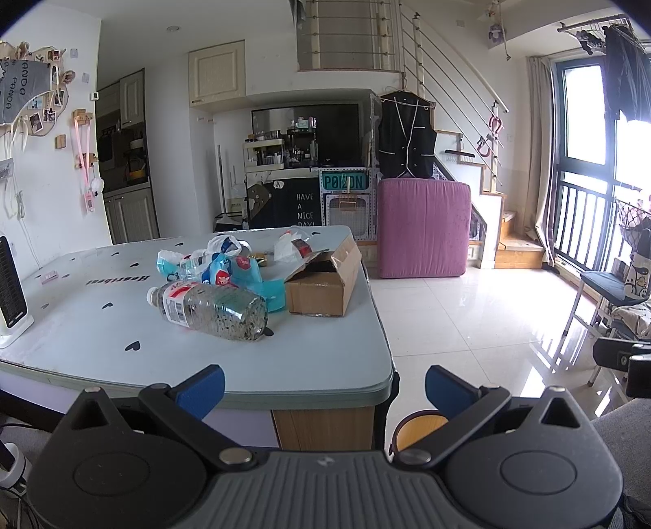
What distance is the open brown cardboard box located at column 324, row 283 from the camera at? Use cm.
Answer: 36.9
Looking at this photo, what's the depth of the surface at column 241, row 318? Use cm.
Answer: 31.4
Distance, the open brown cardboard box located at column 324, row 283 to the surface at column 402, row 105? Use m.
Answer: 2.067
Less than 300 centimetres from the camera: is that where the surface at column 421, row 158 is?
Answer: yes
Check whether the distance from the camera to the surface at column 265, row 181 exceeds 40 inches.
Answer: yes
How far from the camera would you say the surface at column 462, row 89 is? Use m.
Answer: 1.744
